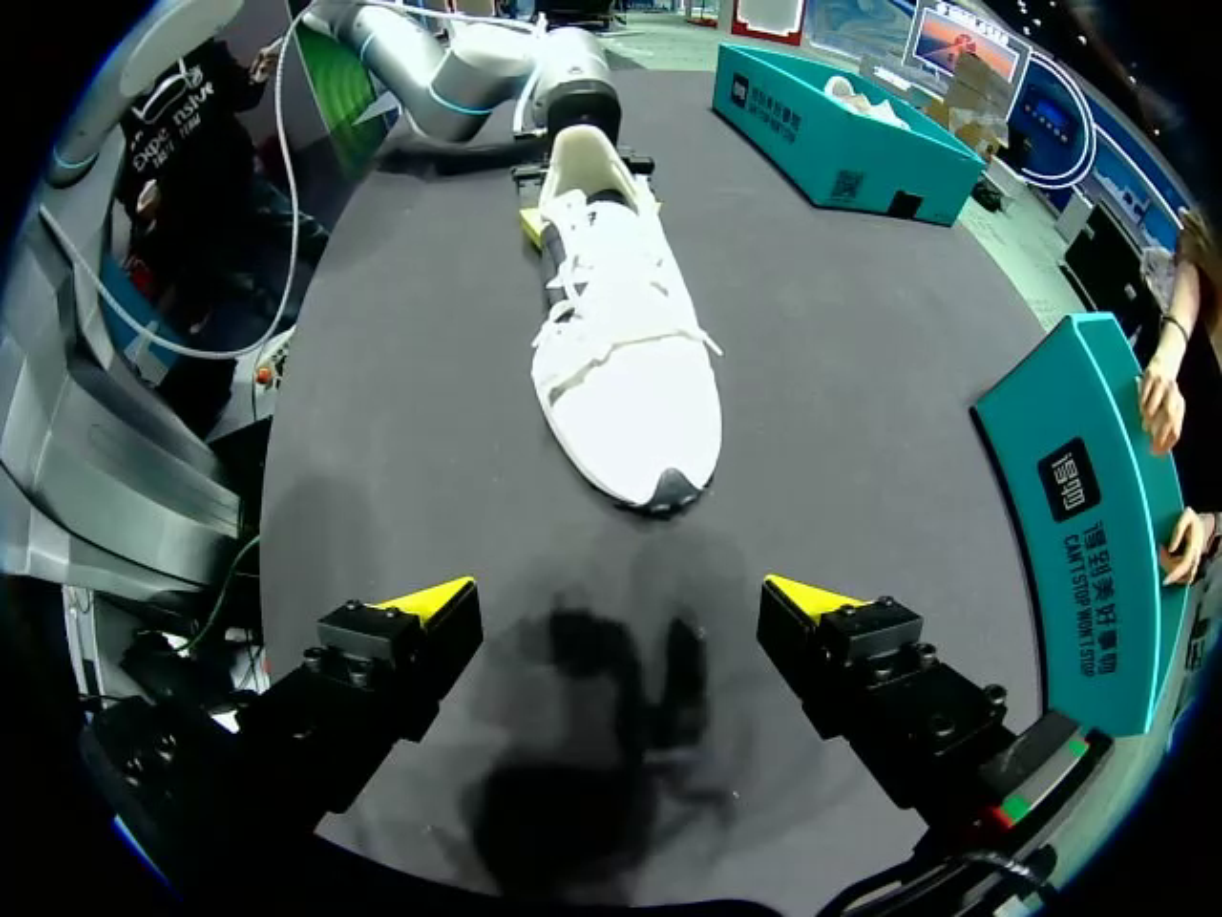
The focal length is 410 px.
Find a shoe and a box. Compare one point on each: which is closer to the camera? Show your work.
Shoe: at (625, 386), depth ≈ 20.7 cm
Box: at (850, 161), depth ≈ 32.5 cm
Compare the depths: 20.7 < 32.5
Answer: shoe
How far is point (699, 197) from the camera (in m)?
0.391
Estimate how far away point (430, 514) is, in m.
0.241
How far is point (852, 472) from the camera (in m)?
0.251
